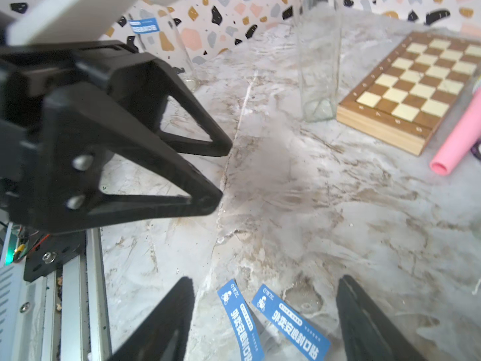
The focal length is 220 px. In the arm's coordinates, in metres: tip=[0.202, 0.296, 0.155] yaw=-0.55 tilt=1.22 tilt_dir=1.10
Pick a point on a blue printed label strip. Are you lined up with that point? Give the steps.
Blue printed label strip: at (313, 345)
Where the gripper would land if lowered straight down: (297, 337)
Gap right in the picture ≈ 0.013 m
Gap up in the picture ≈ -0.006 m
Picture right, in the arm's axes = (cos(yaw), sin(yaw)) = (cos(-0.55), sin(-0.55)) = (0.853, -0.523)
Picture up, in the arm's axes = (-sin(yaw), cos(yaw)) = (0.523, 0.853)
Move = gap right * picture right + gap up * picture up = 0.013 * (0.853, -0.523) + (-0.006) * (0.523, 0.853) = (0.008, -0.012) m
Goal = tip + move = (0.202, 0.296) + (0.008, -0.012) = (0.210, 0.284) m
Distance to move = sqrt(0.008^2 + (-0.012)^2) = 0.014 m
Lined up (within 0.02 m)? 0.014 < 0.02, so yes
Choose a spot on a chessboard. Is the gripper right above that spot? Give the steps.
Chessboard: at (397, 106)
Where the gripper would land if lowered straight down: (297, 337)
Gap right in the picture ≈ 0.159 m
Gap up in the picture ≈ 0.230 m
Picture right, in the arm's axes = (cos(yaw), sin(yaw)) = (cos(-0.55), sin(-0.55)) = (0.853, -0.523)
Picture up, in the arm's axes = (-sin(yaw), cos(yaw)) = (0.523, 0.853)
Move = gap right * picture right + gap up * picture up = 0.159 * (0.853, -0.523) + 0.230 * (0.523, 0.853) = (0.256, 0.113) m
Goal = tip + move = (0.202, 0.296) + (0.256, 0.113) = (0.458, 0.409) m
Distance to move = sqrt(0.256^2 + 0.113^2) = 0.280 m
Lined up (within 0.02 m)? 0.280 >= 0.02, so no
